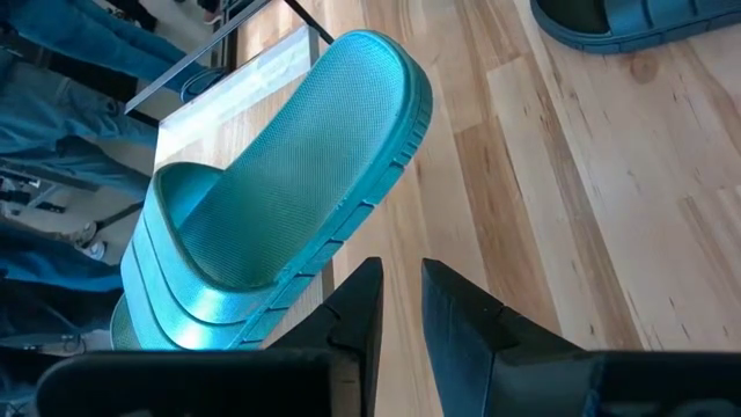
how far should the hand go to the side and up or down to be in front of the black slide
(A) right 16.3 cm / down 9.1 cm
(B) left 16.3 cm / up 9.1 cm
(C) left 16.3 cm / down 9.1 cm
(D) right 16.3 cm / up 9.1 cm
(D)
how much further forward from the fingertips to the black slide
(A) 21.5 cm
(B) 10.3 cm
(A)
